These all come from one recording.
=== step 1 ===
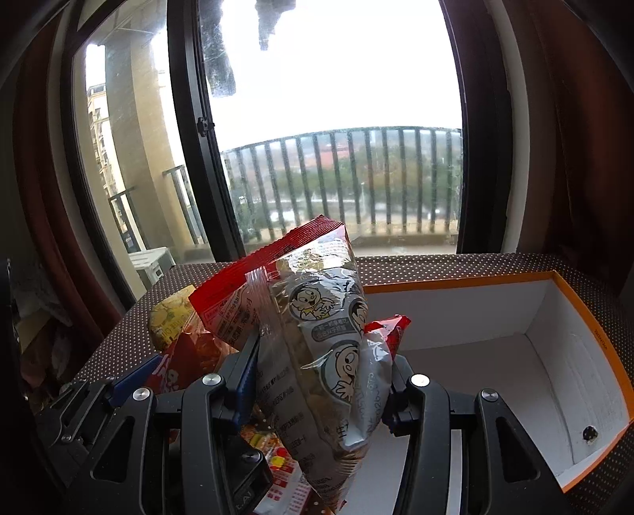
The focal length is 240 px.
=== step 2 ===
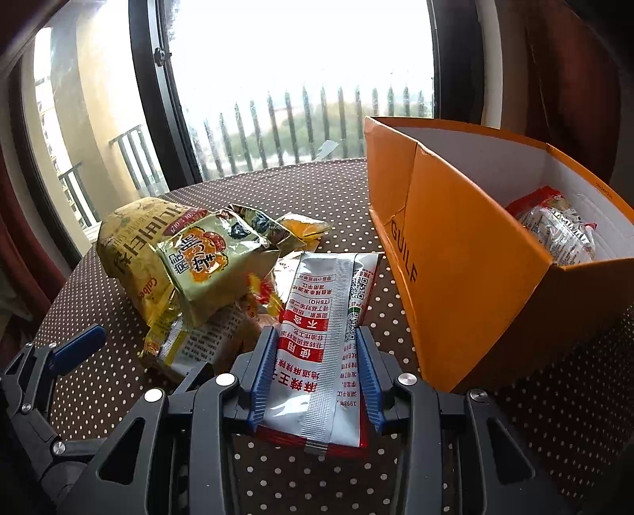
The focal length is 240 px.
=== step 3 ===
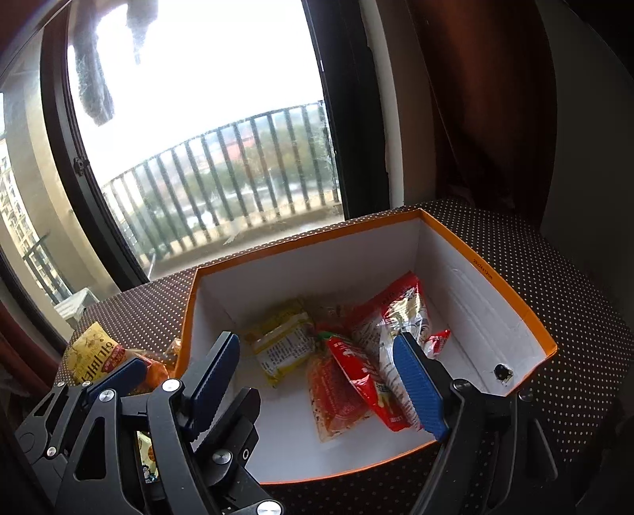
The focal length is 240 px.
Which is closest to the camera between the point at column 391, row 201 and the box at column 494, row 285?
I'd say the box at column 494, row 285.

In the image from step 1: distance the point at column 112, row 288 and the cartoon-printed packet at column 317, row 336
I'd say 142.7 cm.

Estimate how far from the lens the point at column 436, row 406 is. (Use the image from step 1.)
It's about 6.1 cm away.

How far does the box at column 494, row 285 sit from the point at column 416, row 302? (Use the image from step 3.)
~8.3 cm

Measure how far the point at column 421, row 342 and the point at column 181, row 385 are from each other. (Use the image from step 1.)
About 28.3 cm.

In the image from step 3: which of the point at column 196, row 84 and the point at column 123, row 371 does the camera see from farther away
The point at column 196, row 84 is the farther one.

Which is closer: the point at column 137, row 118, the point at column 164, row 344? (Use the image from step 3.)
the point at column 164, row 344

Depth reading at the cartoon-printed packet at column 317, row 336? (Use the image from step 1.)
8.4 cm, roughly.

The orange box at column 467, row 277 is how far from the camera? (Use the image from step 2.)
Approximately 8.4 cm.

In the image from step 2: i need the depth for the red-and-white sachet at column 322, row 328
Roughly 12.4 cm from the viewpoint.

